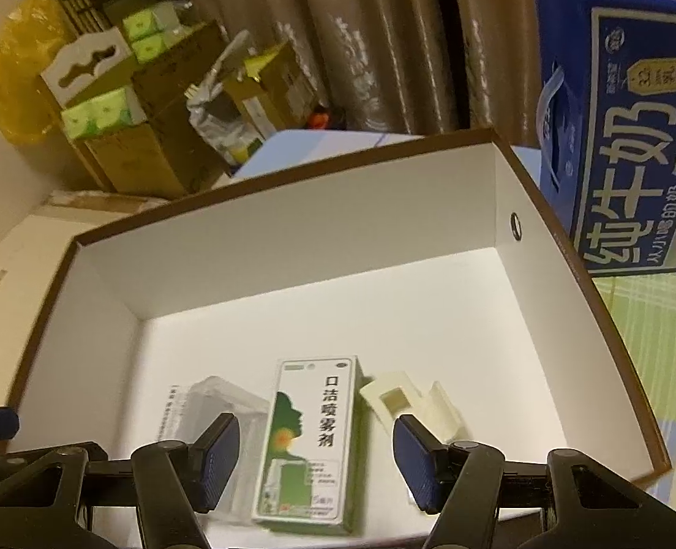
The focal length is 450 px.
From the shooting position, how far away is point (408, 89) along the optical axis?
4.630 feet

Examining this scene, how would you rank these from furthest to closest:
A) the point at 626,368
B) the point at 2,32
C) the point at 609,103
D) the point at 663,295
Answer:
1. the point at 2,32
2. the point at 663,295
3. the point at 609,103
4. the point at 626,368

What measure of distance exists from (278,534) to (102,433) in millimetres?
168

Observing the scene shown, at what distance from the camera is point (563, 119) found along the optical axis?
0.889 feet

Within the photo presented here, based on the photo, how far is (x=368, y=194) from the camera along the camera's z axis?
32.9cm

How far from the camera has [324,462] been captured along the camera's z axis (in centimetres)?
25.2

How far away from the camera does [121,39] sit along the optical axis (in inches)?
48.35

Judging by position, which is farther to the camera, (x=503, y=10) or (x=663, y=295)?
(x=503, y=10)

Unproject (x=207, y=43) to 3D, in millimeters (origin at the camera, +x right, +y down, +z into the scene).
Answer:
(-350, -647, 1117)

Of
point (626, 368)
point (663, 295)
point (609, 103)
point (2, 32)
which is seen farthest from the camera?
point (2, 32)

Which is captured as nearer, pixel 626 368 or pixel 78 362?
pixel 626 368

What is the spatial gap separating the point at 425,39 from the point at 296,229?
1141mm

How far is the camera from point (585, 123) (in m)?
0.239

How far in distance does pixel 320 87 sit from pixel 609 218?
1.496 metres

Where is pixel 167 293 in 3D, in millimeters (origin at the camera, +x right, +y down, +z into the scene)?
(-151, 15, 388)

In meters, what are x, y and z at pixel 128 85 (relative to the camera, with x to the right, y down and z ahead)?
(-0.466, -0.438, 0.900)

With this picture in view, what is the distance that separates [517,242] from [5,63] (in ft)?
4.793

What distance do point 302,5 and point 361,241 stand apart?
4.551ft

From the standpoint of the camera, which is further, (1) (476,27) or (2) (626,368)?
(1) (476,27)

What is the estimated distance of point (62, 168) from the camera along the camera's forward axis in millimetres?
1432

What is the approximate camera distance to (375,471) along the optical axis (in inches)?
10.62

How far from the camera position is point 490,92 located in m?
1.272

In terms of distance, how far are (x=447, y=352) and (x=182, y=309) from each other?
0.240 meters
